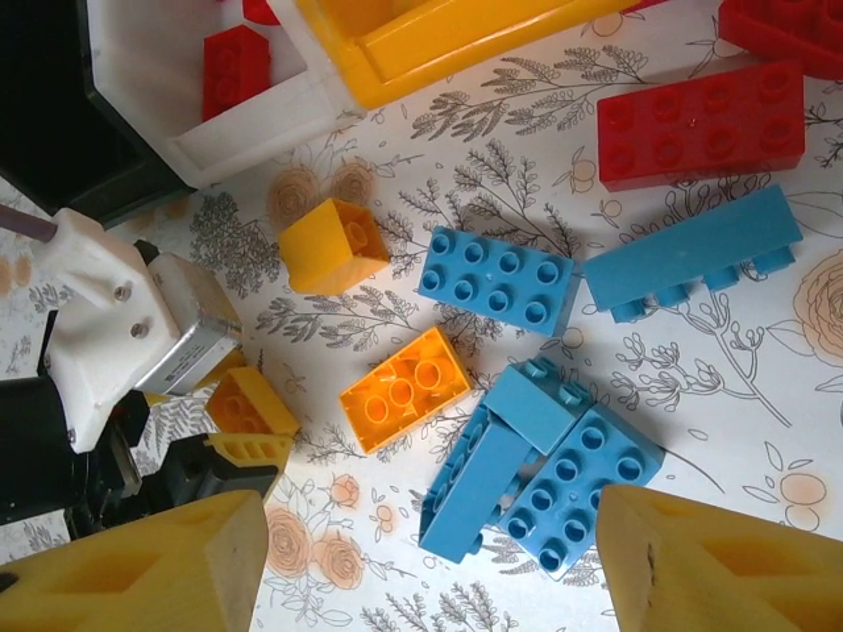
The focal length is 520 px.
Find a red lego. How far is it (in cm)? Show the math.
Position in the image: (698, 125)
Edges: (695, 79), (707, 175)
Size in the image = sqrt((707 - 695)^2 + (175 - 79)^2) = 97 px
True size ≈ 3.3 cm
Distance from the camera = focal length * true size / size in the image = 520 * 3.3 / 97 = 17.7 cm
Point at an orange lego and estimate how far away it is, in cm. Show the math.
Position in the image: (405, 387)
Edges: (385, 361), (421, 421)
Size in the image = sqrt((421 - 385)^2 + (421 - 361)^2) = 70 px
True size ≈ 3.1 cm
Distance from the camera = focal length * true size / size in the image = 520 * 3.1 / 70 = 23.0 cm
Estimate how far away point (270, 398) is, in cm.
28.5
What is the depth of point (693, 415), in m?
0.19
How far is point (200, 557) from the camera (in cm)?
6.9
